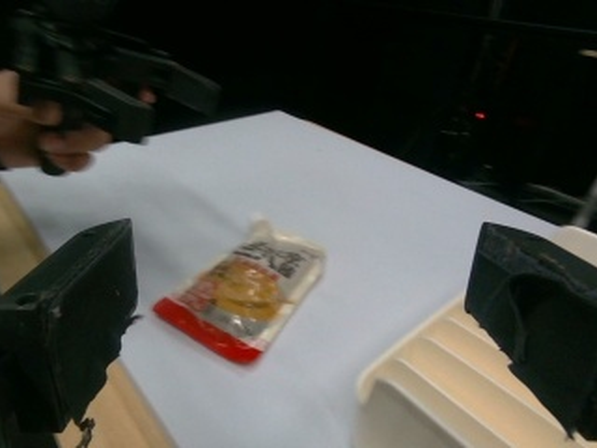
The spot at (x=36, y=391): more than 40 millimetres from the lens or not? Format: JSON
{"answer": true}
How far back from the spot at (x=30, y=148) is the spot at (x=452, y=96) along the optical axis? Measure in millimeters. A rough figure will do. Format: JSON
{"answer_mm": 1354}
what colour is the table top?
white
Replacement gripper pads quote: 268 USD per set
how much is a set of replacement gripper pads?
A set costs 268 USD.
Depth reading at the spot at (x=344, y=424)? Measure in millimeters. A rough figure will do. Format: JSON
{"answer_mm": 263}
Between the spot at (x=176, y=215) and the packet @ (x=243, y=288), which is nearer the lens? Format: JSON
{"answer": "packet @ (x=243, y=288)"}
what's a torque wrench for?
It tightens a bolt or nut to a specific torque.
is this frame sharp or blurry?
a bit blurry
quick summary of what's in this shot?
A food packet lies on a white table between two dark gripper fingers, with a cream-white plastic bin at lower right and a hand holding a black device at upper left.
